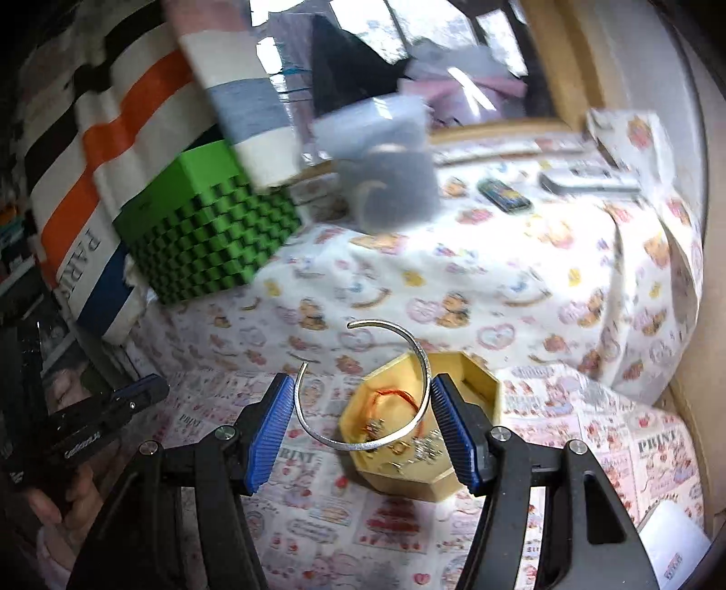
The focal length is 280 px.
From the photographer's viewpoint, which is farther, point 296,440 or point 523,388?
point 296,440

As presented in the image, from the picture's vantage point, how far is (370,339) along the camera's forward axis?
10.38 inches

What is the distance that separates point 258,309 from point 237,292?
1.12 inches

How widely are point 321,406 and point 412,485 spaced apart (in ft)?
0.482

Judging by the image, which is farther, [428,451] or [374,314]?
[374,314]

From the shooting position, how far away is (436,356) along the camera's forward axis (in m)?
0.237

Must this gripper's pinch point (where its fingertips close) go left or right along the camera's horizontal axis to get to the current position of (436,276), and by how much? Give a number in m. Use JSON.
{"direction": "right", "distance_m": 0.054}

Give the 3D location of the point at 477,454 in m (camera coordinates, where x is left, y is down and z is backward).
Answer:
(-0.033, 0.043, -0.067)

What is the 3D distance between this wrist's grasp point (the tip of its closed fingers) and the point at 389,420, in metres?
0.126

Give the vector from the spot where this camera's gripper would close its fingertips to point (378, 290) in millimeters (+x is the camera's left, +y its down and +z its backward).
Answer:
(-12, -49, -101)

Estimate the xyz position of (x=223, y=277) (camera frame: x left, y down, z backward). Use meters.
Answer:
(0.130, -0.026, -0.235)

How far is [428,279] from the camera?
21.0 cm

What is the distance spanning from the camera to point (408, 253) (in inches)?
7.81

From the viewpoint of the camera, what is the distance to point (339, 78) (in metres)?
0.351

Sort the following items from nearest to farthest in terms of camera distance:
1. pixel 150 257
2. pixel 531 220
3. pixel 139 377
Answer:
pixel 531 220 < pixel 150 257 < pixel 139 377

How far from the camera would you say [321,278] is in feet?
0.772

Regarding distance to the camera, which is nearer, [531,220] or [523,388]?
[531,220]

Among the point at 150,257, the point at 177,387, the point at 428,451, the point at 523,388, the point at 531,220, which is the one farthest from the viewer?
the point at 177,387

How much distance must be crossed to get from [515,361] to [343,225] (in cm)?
21.5

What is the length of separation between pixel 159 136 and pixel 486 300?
0.440m

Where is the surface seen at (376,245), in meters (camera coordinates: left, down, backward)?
(-0.010, -0.045, -0.206)

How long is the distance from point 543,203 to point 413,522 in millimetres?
253

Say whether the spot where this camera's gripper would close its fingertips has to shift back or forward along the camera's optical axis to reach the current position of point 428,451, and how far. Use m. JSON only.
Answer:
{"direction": "forward", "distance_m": 0.065}

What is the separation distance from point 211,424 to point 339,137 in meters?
0.336

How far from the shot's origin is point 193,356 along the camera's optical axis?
38.9 cm

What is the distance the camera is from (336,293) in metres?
0.241

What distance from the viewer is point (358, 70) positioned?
0.332 metres
